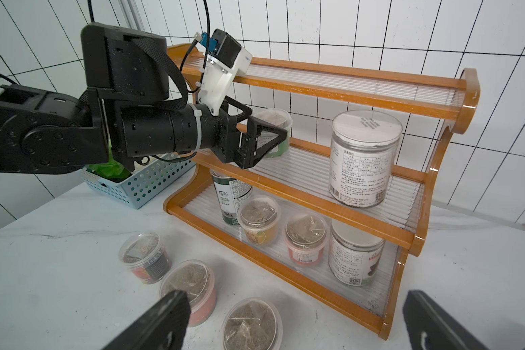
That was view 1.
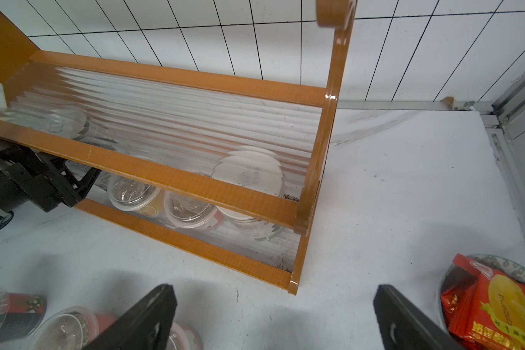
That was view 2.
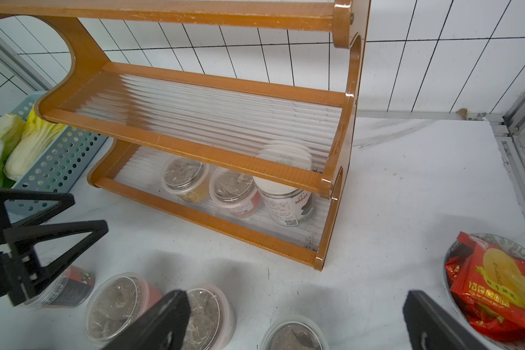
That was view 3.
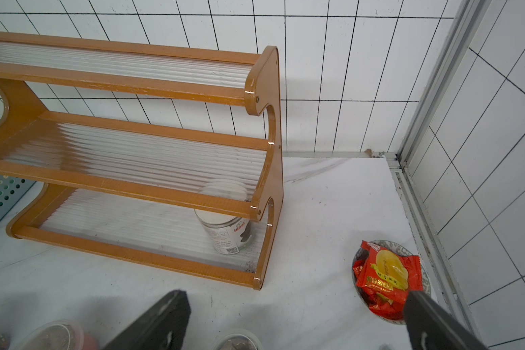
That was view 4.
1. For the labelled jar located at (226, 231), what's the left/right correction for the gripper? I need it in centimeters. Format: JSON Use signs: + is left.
{"left_cm": 11.2}
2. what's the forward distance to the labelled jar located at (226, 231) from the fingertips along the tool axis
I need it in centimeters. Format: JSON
{"answer_cm": 21.6}
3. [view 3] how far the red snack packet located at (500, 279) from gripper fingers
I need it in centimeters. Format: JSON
{"answer_cm": 28.2}
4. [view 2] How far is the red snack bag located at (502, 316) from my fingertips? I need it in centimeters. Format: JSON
{"answer_cm": 24.3}
